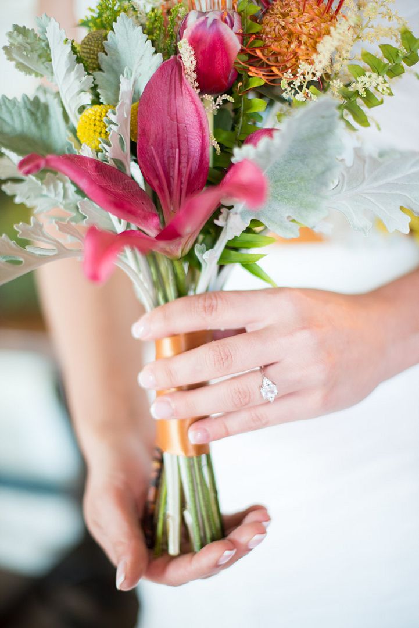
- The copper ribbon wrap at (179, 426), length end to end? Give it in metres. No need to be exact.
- 0.06 m
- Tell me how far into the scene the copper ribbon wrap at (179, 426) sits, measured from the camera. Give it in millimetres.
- 374 mm
